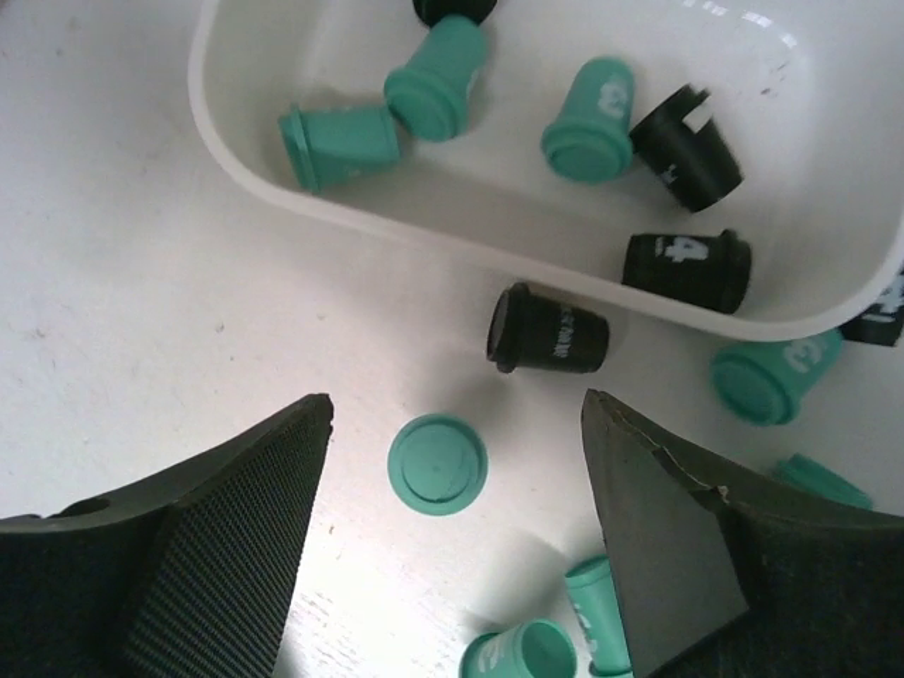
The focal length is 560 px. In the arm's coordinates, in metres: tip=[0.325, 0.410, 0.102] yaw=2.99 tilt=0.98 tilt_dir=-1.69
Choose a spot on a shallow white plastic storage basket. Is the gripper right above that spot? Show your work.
Shallow white plastic storage basket: at (801, 74)
Where the gripper would land: (453, 406)
Gap right in the picture: about 0.155 m
Gap up in the picture: about 0.147 m
Picture right, in the arm's axes = (cos(yaw), sin(yaw)) = (cos(2.99), sin(2.99)) = (-0.989, 0.151)
Picture up, in the arm's axes = (-sin(yaw), cos(yaw)) = (-0.151, -0.989)
Move = gap right * picture right + gap up * picture up = 0.155 * (-0.989, 0.151) + 0.147 * (-0.151, -0.989) = (-0.175, -0.122) m
New position = tip + move = (0.325, 0.410) + (-0.175, -0.122) = (0.150, 0.288) m
Distance to move = sqrt((-0.175)^2 + (-0.122)^2) = 0.213 m
Lined up (within 0.02 m)? 0.213 >= 0.02, so no
